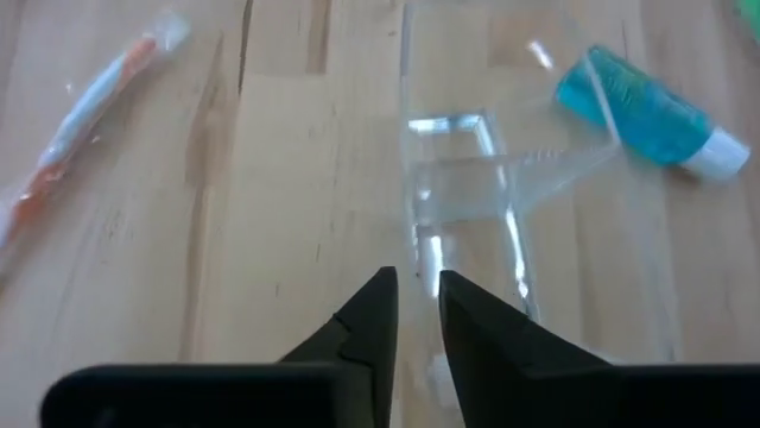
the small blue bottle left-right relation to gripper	Right
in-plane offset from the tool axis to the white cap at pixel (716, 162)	Right: 5.9 inches and up: 0.7 inches
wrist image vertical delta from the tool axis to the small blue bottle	Up: 1.3 inches
